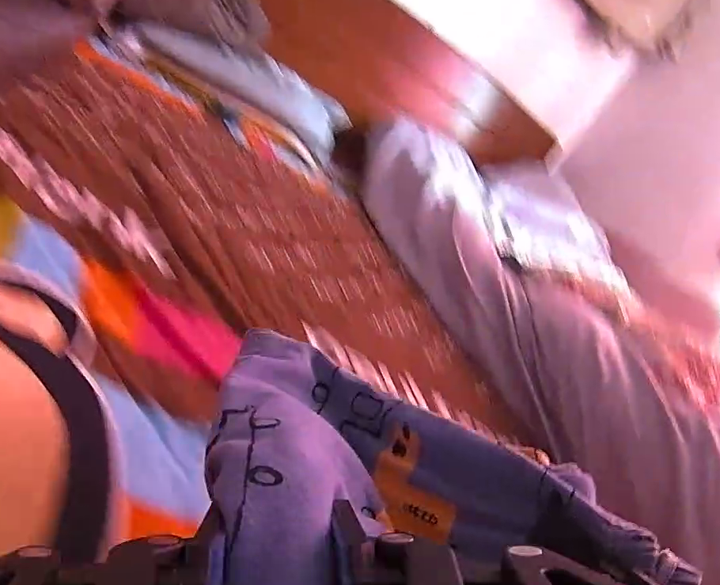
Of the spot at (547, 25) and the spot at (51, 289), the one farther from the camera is the spot at (547, 25).
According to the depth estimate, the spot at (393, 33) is 1.8 metres from the camera.
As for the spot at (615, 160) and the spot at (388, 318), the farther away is the spot at (615, 160).
